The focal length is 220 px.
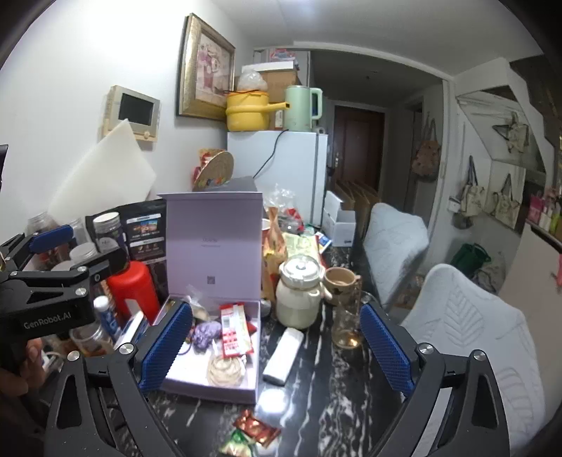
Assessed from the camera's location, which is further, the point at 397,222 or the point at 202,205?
the point at 397,222

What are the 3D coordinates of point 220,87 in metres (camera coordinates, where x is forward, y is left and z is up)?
(0.890, 0.288, 0.789)

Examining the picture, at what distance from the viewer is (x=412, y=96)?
6.148ft

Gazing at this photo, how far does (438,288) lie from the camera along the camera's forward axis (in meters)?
0.36

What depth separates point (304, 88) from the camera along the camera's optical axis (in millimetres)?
863

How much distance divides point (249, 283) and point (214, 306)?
0.10 m

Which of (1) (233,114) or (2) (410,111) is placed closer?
(1) (233,114)

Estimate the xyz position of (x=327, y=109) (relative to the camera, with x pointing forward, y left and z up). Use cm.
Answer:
(322.3, -88.7, 228.3)

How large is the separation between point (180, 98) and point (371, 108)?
352.8 centimetres

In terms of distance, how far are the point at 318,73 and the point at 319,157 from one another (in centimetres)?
177.2

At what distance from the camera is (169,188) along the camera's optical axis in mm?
756

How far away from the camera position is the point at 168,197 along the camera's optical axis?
16.51 inches

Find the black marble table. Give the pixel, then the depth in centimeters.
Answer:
(351, 387), 32.1 centimeters

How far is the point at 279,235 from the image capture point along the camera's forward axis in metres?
0.43

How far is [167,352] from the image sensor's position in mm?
78

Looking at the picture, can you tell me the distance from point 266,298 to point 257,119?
33.60 inches

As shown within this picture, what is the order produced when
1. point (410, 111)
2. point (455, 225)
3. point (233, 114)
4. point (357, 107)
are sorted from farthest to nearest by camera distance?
point (357, 107) > point (410, 111) > point (455, 225) > point (233, 114)

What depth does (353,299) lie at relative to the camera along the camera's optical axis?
1.387 feet
